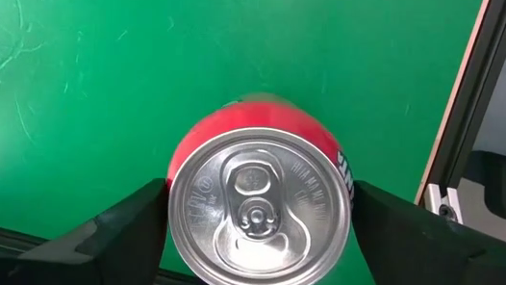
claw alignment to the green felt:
11 cm to the left, then 4 cm up
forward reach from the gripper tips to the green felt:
12 cm
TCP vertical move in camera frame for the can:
Up
